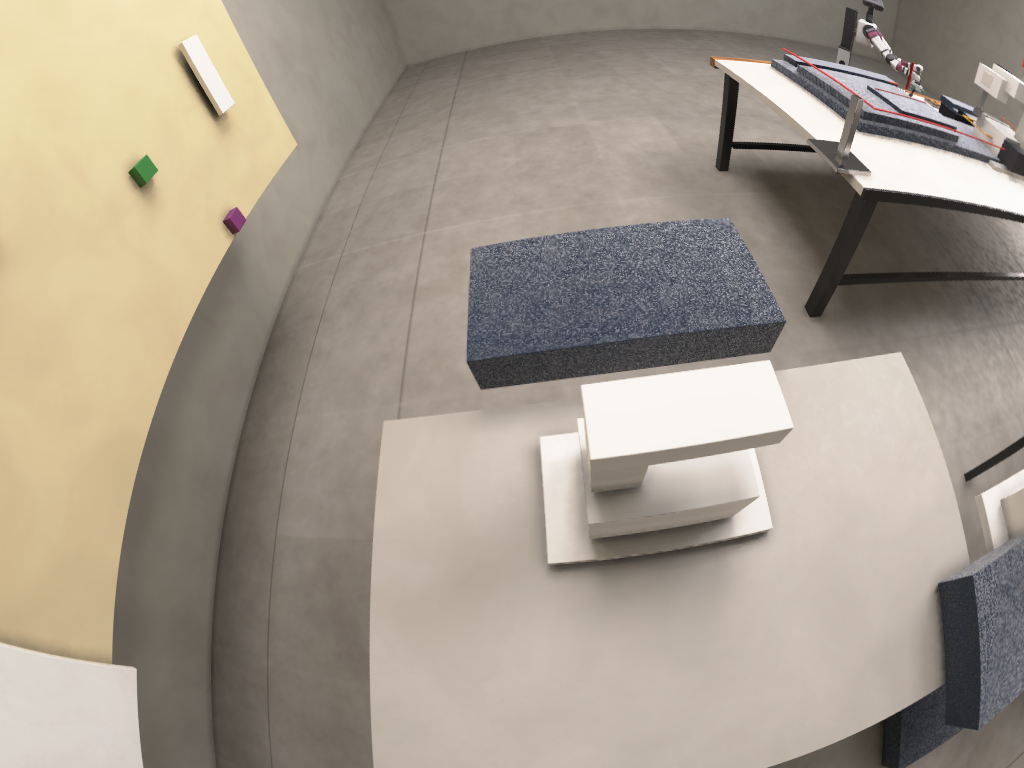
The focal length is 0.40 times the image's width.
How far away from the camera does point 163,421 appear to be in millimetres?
1387

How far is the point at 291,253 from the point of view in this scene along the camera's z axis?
98.62 inches

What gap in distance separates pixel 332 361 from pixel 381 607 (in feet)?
5.08

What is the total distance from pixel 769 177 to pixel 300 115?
3540mm

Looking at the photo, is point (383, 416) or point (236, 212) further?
point (383, 416)

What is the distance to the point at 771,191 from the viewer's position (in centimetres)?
208.8

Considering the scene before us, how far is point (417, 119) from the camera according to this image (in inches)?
139.36

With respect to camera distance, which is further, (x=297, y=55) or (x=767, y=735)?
(x=297, y=55)

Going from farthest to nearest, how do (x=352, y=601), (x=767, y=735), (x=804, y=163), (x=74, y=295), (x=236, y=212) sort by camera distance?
(x=804, y=163) > (x=352, y=601) > (x=236, y=212) > (x=74, y=295) > (x=767, y=735)

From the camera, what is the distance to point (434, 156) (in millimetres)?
2963

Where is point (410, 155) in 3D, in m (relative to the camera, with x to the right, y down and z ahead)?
(-0.864, -1.946, 3.074)

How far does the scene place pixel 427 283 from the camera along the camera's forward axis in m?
2.16

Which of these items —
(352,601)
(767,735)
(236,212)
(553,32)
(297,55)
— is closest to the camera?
(767,735)

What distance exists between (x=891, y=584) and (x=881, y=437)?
1.120 ft

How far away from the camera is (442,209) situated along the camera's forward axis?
2507mm

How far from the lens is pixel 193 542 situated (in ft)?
4.67

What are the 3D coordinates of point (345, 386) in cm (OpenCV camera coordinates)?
(-81.5, 1.2, 190.9)

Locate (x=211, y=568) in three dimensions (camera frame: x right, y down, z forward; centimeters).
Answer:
(-145.8, 89.5, 149.0)

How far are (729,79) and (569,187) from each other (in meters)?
1.24

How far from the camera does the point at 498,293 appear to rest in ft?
3.04

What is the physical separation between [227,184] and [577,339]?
1.40 m

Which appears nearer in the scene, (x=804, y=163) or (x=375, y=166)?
(x=804, y=163)

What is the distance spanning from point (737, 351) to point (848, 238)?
101.2cm
